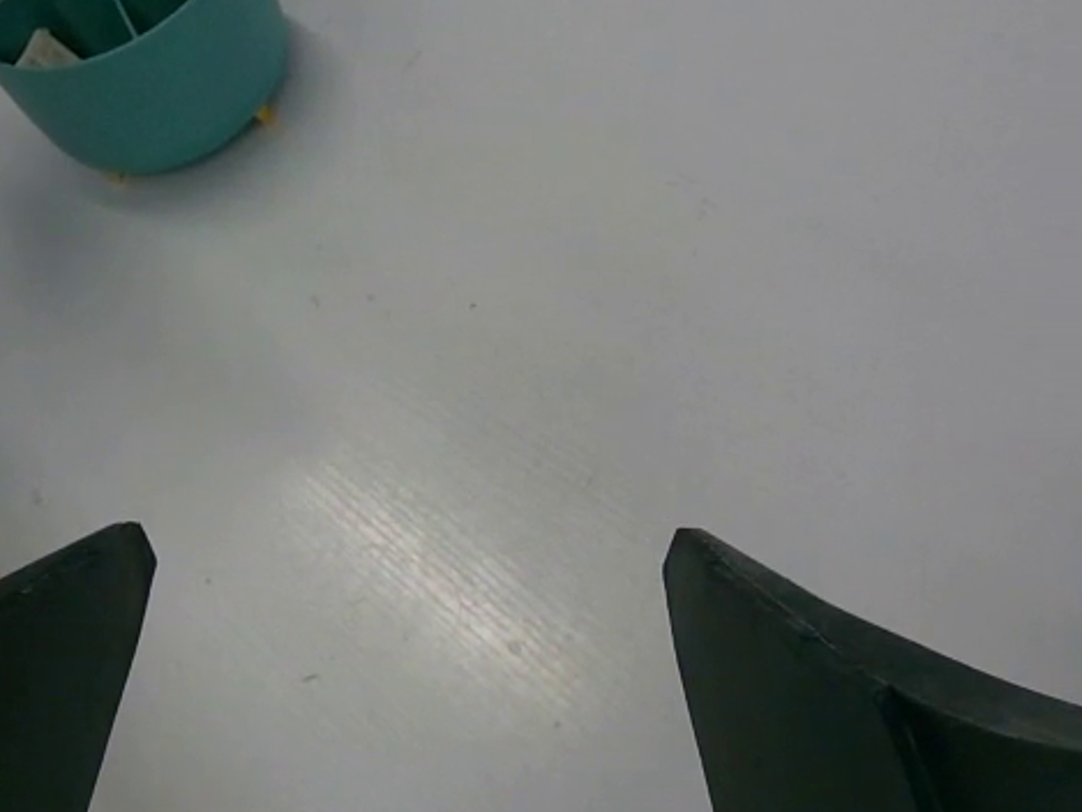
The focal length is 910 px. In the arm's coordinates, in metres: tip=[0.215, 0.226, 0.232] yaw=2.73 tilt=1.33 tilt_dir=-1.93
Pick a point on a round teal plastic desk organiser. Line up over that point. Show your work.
Round teal plastic desk organiser: pixel (178, 70)
Going straight down, the gripper lands at: (547, 729)
Gap right in the image ≈ -0.148 m
Gap up in the image ≈ 0.284 m
Image right, in the arm's axes = (cos(yaw), sin(yaw)) = (cos(2.73), sin(2.73)) = (-0.916, 0.400)
Image up, in the arm's axes = (-sin(yaw), cos(yaw)) = (-0.400, -0.916)
Move = gap right × image right + gap up × image up = -0.148 × (-0.916, 0.400) + 0.284 × (-0.400, -0.916) = (0.022, -0.319) m
Goal = tip + move = (0.215, 0.226) + (0.022, -0.319) = (0.237, -0.093) m
Distance to move = √(0.022² + (-0.319)²) = 0.320 m
Already lined up (within 0.02 m)? 0.320 ≥ 0.02, so no
